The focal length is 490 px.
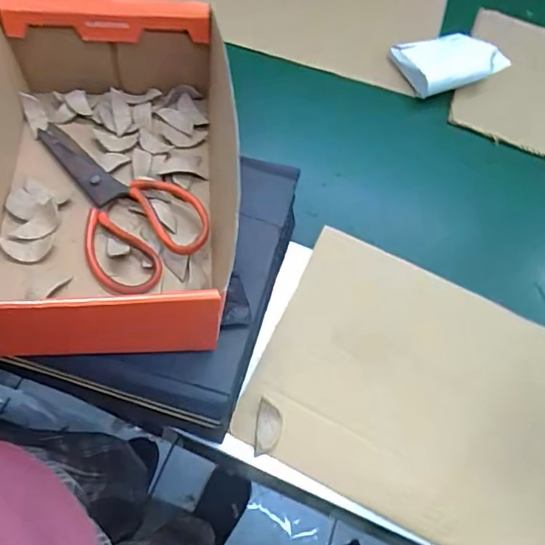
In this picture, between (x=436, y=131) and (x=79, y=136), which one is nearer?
(x=79, y=136)

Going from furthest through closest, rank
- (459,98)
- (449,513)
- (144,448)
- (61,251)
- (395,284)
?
(144,448)
(459,98)
(395,284)
(449,513)
(61,251)

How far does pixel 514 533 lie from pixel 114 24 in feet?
1.948

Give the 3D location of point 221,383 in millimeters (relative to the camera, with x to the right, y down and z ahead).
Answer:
(-42, 89, 407)

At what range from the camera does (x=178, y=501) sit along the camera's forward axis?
3.740ft

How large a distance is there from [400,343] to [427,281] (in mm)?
79

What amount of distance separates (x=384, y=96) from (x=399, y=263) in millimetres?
287

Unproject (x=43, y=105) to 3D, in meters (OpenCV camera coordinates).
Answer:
(-0.237, -0.173, 0.486)

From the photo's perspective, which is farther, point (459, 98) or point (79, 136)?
point (459, 98)

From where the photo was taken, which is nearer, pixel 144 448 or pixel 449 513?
pixel 449 513

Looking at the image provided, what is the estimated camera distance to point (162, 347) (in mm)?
402

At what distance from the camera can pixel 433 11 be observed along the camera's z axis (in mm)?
818

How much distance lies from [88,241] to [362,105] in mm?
472

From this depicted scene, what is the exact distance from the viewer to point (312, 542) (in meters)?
1.128

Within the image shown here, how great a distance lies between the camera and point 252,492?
1122 mm

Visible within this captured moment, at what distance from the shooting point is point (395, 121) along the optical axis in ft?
2.341

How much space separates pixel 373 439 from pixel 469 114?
467 mm

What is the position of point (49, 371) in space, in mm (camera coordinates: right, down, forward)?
(-187, 82, 411)

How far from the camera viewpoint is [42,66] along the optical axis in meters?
0.474

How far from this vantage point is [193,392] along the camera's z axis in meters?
0.405

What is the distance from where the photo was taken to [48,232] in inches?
16.83

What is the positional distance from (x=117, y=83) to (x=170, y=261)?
22.1 centimetres

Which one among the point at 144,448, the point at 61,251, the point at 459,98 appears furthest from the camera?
the point at 144,448
